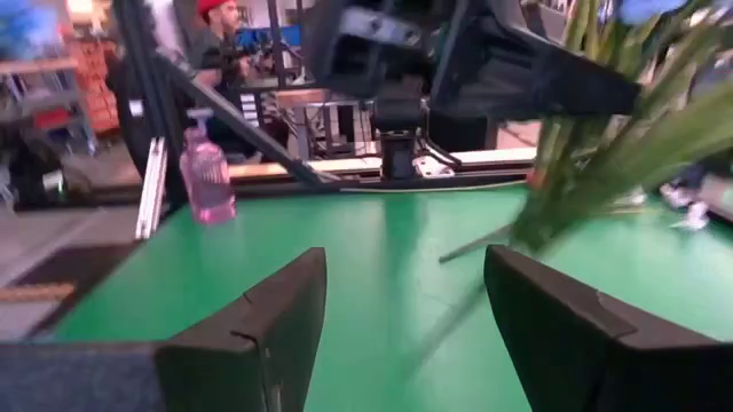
What distance separates the spot at pixel (590, 135) from the camera? Reply in plain English. The depth of the spot at pixel (590, 135) is 165 mm.
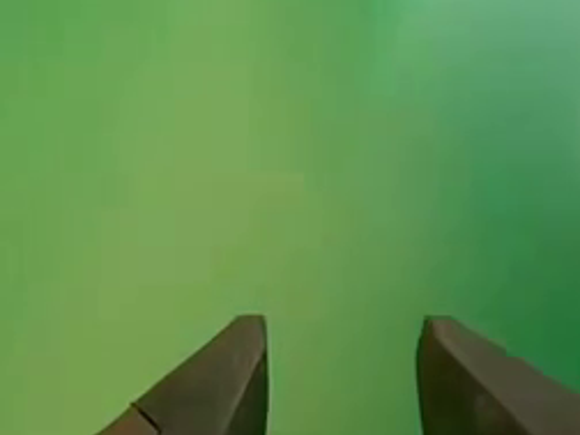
What distance separates the spot at pixel (548, 357) from the camera? Reply in plain English. The depth of the spot at pixel (548, 357) is 231 mm.
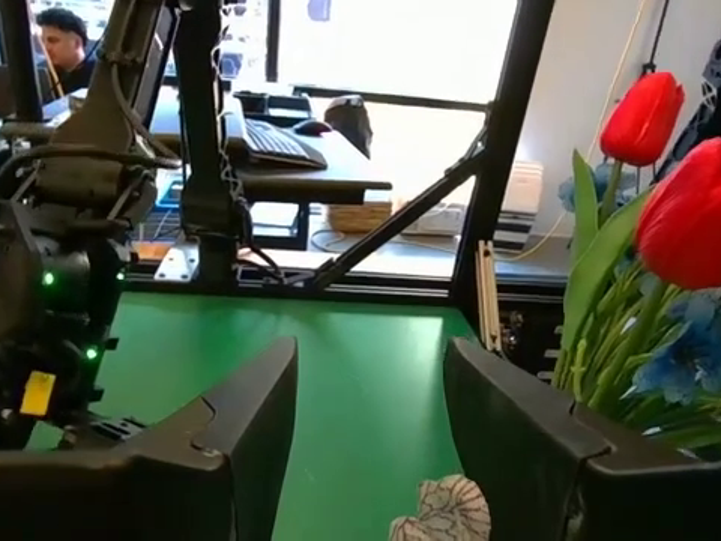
What distance separates the spot at pixel (202, 125) from the camera? Reply in plain English. The depth of the spot at pixel (202, 125) is 549 mm.
